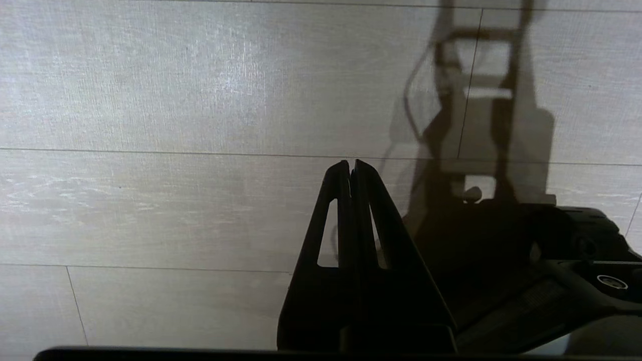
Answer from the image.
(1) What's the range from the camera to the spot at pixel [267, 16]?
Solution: Estimated at 40.7 cm.
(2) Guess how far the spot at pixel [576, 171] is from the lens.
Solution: I'd say 46.9 cm.
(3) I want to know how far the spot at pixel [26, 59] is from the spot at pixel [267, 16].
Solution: Roughly 32.7 cm in a straight line.
